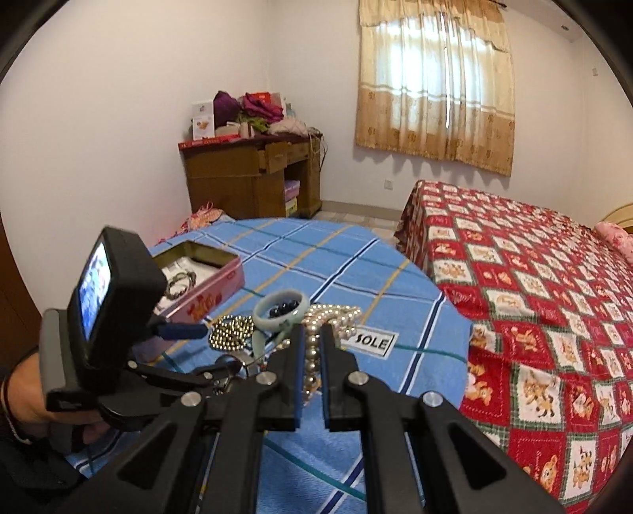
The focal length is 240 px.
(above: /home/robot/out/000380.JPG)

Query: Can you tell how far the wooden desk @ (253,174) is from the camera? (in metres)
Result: Around 1.246 meters.
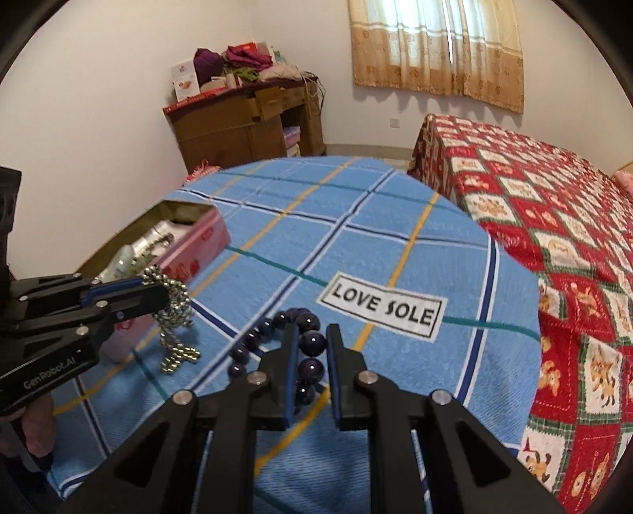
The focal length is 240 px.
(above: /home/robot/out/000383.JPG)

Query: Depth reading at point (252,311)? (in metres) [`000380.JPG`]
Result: Depth: 0.289 meters.
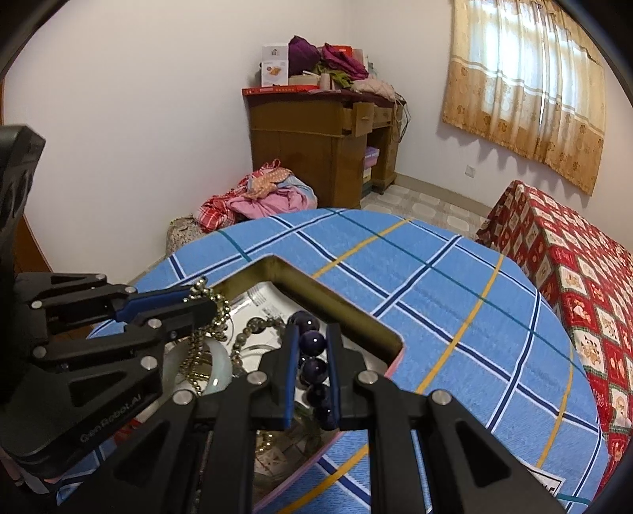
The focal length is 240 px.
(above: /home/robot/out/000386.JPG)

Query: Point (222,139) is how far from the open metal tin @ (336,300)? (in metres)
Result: My estimate is 1.237 meters.
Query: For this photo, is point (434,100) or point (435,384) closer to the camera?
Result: point (435,384)
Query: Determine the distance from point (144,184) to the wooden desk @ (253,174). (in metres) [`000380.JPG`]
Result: Close to 0.658 meters.
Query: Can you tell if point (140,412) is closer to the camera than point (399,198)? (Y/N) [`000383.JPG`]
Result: Y
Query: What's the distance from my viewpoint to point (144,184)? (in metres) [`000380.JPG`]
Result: About 1.099 meters from the camera.
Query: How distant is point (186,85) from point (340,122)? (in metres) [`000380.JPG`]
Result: Around 1.387 meters.
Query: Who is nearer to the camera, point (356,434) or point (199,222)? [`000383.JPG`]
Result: That would be point (356,434).
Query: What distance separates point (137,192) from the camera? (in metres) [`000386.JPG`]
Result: Approximately 0.833 meters.
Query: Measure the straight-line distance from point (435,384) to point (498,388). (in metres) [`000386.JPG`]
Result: About 0.069 meters.
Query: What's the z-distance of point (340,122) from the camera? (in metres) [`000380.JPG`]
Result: Maybe 1.928 meters.
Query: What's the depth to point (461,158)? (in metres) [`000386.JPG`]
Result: Approximately 1.566 meters.
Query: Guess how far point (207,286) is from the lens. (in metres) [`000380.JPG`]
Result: Around 0.295 meters.
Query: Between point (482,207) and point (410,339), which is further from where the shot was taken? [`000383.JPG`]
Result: Farther: point (482,207)
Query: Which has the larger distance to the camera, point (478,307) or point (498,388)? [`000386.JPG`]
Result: Point (478,307), it's more distant.
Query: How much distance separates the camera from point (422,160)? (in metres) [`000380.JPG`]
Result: Approximately 1.861 meters.
